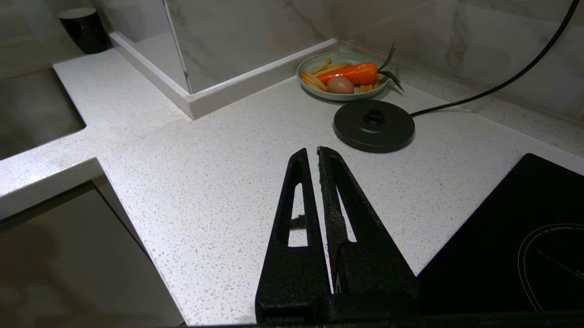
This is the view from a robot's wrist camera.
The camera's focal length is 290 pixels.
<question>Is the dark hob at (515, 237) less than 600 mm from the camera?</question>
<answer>Yes.</answer>
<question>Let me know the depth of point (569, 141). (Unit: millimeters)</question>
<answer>473 mm.</answer>
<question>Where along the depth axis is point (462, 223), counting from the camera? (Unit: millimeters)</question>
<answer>376 mm.</answer>
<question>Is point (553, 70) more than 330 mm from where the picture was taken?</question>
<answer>Yes.</answer>
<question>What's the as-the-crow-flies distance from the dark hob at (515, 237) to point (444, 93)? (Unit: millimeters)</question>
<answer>326 mm.</answer>
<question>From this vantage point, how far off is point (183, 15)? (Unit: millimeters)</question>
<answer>472 mm.</answer>
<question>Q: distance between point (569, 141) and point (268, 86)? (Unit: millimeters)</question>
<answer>551 mm.</answer>
